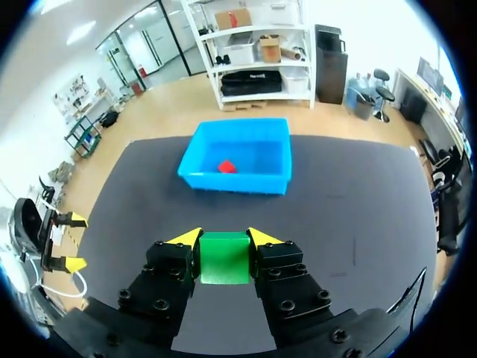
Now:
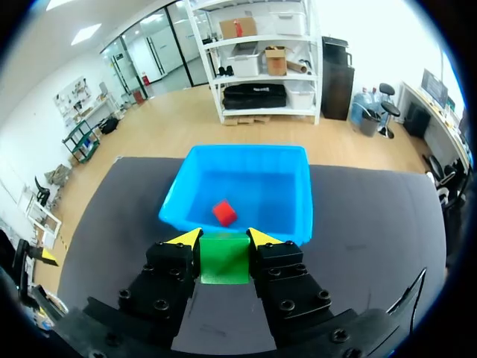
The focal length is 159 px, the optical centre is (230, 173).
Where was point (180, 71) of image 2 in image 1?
[177, 61]
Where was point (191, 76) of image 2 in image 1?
[188, 65]
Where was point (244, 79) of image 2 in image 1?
[241, 67]
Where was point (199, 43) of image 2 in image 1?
[195, 34]
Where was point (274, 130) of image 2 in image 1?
[271, 114]
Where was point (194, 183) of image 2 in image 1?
[203, 151]
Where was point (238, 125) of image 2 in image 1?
[236, 111]
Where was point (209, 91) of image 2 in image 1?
[207, 79]
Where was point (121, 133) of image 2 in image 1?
[121, 125]
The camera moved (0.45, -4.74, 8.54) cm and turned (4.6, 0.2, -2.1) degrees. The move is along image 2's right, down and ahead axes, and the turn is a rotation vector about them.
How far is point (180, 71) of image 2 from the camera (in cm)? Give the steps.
In image 1: (177, 61)
Lens distortion: too large to triangulate
Depth by eye: about 294.6 cm
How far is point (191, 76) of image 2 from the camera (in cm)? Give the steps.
In image 1: (188, 65)
Lens distortion: too large to triangulate
Depth by eye: about 297.3 cm
